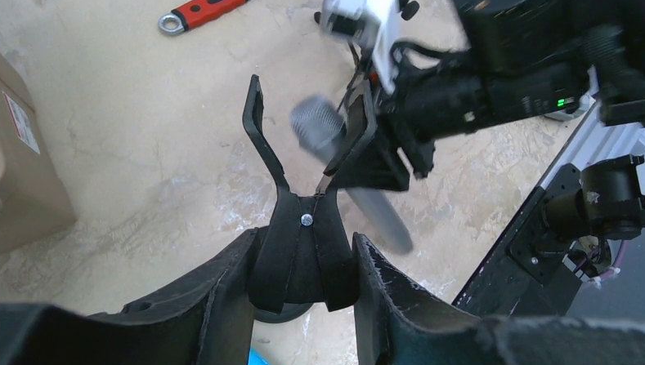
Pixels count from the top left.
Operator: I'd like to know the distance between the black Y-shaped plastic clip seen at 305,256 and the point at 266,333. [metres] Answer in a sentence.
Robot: The distance separating the black Y-shaped plastic clip seen at 305,256 and the point at 266,333 is roughly 0.305m.
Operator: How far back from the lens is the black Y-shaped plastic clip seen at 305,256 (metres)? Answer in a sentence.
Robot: From the viewpoint of this photo, the black Y-shaped plastic clip seen at 305,256 is 0.122m away.
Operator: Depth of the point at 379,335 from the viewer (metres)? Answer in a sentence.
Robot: From where the picture was taken, the point at 379,335 is about 0.081m away.
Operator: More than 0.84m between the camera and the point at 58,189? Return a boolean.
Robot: false
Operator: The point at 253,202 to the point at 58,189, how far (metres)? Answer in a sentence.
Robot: The 3D distance between the point at 253,202 and the point at 58,189 comes to 0.200m.
